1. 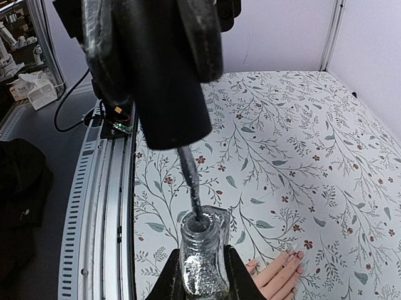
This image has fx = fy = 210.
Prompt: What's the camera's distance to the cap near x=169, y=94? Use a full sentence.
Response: Judging by eye, the cap near x=169, y=94 is 4.0cm from the camera.

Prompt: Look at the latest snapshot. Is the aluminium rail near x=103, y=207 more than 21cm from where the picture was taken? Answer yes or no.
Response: Yes

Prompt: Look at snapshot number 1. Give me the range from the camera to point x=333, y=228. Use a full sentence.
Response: Seen from the camera, point x=333, y=228 lies at a depth of 30.6cm.

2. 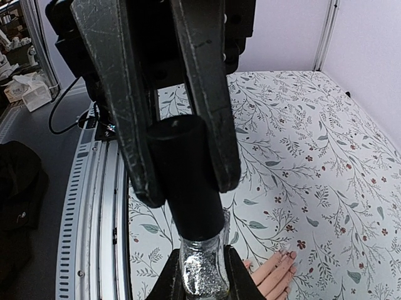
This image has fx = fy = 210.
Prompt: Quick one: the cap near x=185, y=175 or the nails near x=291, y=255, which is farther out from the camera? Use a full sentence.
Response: When the nails near x=291, y=255 and the cap near x=185, y=175 are compared by camera distance, the farther is the nails.

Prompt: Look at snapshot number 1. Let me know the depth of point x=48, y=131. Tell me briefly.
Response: The depth of point x=48, y=131 is 49.5cm.

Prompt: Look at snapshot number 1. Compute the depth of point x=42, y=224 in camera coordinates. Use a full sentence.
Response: Judging by eye, point x=42, y=224 is 31.4cm from the camera.

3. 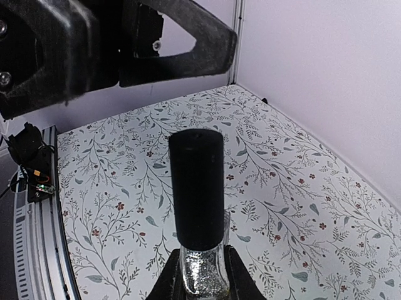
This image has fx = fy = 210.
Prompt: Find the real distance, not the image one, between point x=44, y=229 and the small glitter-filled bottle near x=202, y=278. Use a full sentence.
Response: In the real scene, point x=44, y=229 and the small glitter-filled bottle near x=202, y=278 are separated by 44.6cm, point to point.

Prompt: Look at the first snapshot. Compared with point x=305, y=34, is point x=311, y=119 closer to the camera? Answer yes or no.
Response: Yes

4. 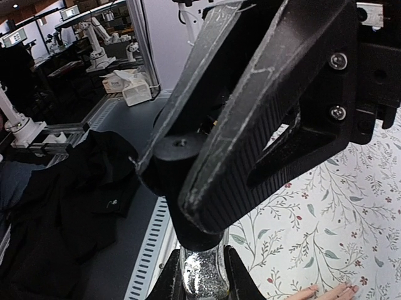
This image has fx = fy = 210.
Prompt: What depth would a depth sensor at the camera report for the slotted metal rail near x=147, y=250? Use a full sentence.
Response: The slotted metal rail near x=147, y=250 has a depth from the camera of 36.1cm.

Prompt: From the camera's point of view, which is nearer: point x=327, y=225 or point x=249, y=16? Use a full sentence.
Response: Of point x=327, y=225 and point x=249, y=16, the shallower in depth is point x=249, y=16.

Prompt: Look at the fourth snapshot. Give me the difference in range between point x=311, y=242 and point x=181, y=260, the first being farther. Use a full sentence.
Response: The camera's distance to point x=311, y=242 is greater than its distance to point x=181, y=260 by 24.7cm.

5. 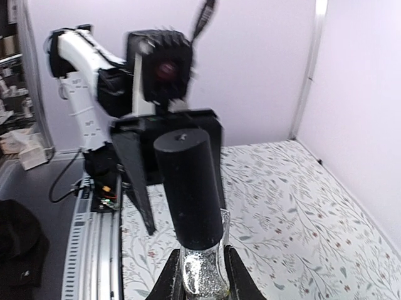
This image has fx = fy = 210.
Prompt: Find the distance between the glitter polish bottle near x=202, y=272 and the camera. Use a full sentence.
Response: In camera coordinates, the glitter polish bottle near x=202, y=272 has a depth of 6.4cm.

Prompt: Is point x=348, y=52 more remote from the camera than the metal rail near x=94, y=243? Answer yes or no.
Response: Yes

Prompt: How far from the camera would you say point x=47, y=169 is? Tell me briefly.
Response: Along the camera's viewing axis, point x=47, y=169 is 61.4cm out.

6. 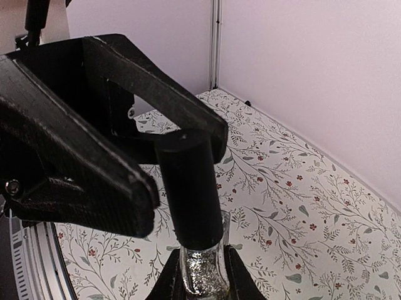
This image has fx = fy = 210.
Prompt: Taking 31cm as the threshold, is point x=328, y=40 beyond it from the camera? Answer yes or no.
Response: Yes

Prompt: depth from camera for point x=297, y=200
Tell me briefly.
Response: From the lens, point x=297, y=200 is about 44.7cm away.

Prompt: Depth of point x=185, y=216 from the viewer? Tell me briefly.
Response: The image puts point x=185, y=216 at a depth of 5.6cm.

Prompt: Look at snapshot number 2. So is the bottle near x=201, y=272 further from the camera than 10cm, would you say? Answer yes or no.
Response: No

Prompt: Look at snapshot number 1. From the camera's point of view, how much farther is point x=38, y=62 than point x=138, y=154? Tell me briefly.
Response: The depth of point x=38, y=62 exceeds that of point x=138, y=154 by 42.5cm.

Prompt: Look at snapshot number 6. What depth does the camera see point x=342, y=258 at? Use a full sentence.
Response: Relative to the camera, point x=342, y=258 sits at a depth of 33.0cm.

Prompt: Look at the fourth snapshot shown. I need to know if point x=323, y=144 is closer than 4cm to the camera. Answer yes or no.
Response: No

